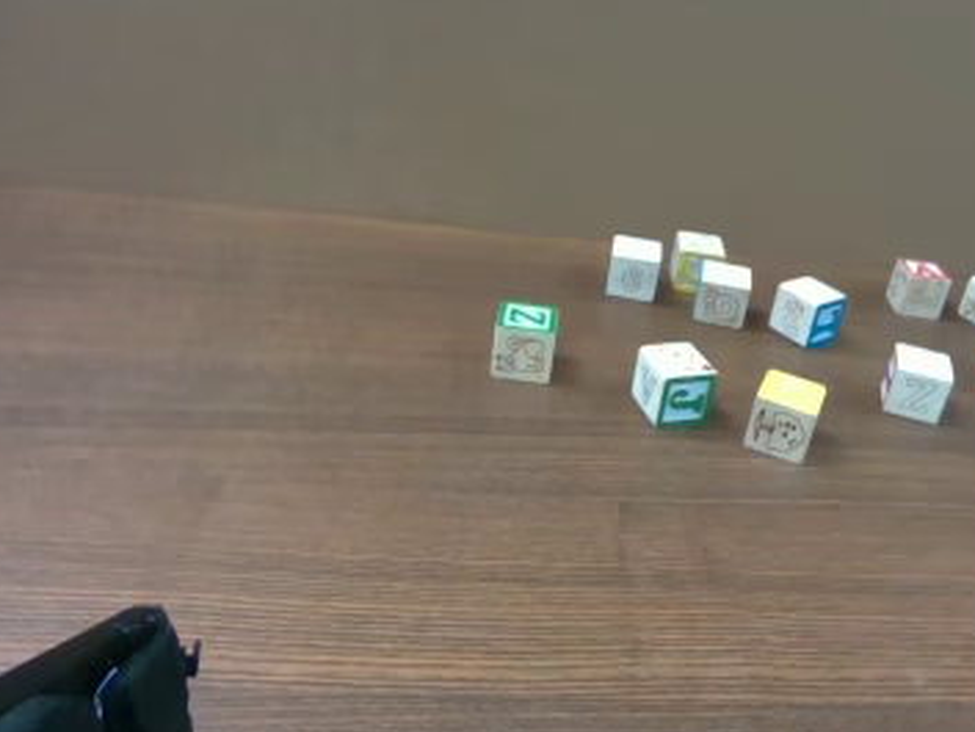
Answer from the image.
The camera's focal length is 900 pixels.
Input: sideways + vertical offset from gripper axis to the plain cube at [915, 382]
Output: 15.6 cm right, then 15.8 cm down
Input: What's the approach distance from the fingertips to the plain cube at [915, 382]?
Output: 34.6 cm
